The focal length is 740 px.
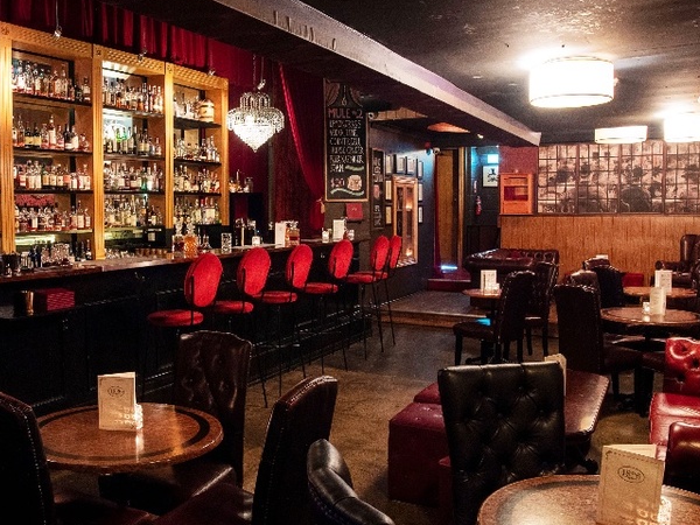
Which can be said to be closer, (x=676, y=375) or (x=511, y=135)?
(x=676, y=375)

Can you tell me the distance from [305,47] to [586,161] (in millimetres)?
9759

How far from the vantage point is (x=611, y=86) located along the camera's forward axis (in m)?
5.14

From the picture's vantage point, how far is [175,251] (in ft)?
21.7

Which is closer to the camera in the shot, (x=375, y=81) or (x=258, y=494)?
(x=258, y=494)

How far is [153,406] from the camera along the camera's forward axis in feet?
10.5

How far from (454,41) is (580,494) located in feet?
12.7

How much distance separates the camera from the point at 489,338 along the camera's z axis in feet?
21.3

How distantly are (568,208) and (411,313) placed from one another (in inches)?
184

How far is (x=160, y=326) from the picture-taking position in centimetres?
549

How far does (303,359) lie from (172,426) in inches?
180

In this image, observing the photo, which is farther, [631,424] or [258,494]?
[631,424]

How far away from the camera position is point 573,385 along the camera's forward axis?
4.45 m

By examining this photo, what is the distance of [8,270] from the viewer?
15.2 feet

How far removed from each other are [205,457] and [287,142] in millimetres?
6520

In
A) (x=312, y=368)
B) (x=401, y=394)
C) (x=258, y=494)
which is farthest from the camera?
(x=312, y=368)

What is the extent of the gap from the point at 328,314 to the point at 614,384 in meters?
3.10

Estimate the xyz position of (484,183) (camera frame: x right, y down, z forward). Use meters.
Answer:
(2.80, -1.63, 15.72)

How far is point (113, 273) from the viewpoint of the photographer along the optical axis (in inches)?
207

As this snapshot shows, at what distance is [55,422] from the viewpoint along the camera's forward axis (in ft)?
9.51

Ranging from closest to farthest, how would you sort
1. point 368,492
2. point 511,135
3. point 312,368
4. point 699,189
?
1. point 368,492
2. point 312,368
3. point 511,135
4. point 699,189

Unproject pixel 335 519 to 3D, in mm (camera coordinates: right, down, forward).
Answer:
(-29, 507, 1449)

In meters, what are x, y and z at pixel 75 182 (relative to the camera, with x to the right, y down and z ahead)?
(-2.52, -0.73, 6.79)
